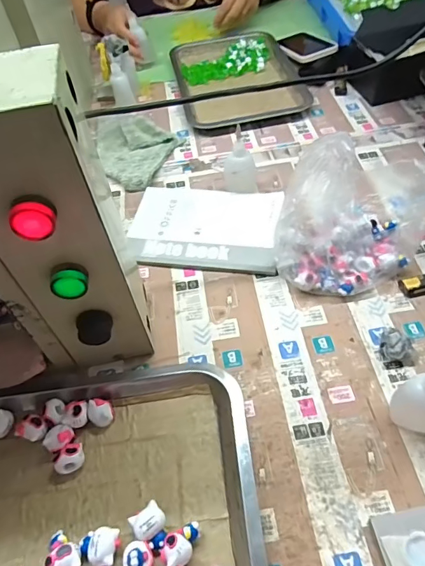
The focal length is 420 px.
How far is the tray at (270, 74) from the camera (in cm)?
80.8
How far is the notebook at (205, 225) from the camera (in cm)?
56.3
